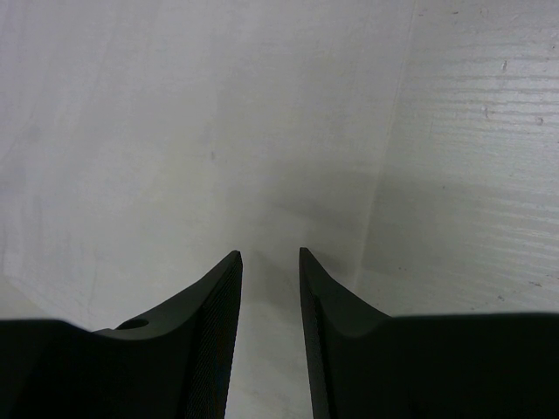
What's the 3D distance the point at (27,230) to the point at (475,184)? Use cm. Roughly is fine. 30
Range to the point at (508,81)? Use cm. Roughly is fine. 11
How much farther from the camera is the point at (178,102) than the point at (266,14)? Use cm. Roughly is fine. 3
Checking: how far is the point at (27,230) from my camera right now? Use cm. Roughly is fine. 26
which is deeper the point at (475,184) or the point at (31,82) point at (31,82)
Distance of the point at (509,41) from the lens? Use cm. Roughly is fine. 11
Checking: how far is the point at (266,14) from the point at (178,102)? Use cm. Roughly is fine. 6
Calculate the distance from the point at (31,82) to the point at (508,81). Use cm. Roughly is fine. 28
